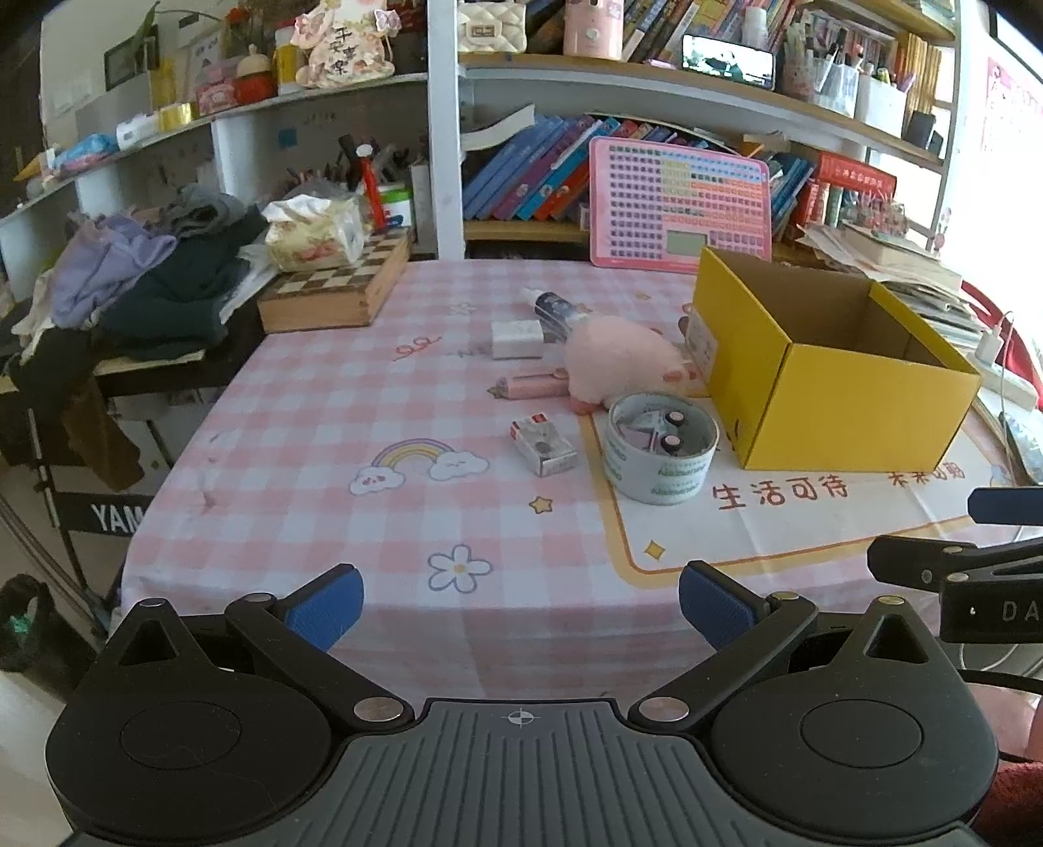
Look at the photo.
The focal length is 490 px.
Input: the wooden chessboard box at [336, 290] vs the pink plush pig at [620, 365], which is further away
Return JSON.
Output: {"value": "wooden chessboard box"}
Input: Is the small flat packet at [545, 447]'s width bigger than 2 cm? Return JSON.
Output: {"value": true}
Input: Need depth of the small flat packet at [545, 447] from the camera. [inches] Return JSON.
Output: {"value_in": 14.6}
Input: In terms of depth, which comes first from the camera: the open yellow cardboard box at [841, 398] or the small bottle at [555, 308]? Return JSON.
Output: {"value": "open yellow cardboard box"}
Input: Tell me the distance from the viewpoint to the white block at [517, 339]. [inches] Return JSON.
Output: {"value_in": 19.1}
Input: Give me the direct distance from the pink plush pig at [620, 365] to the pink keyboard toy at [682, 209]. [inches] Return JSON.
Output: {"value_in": 18.6}
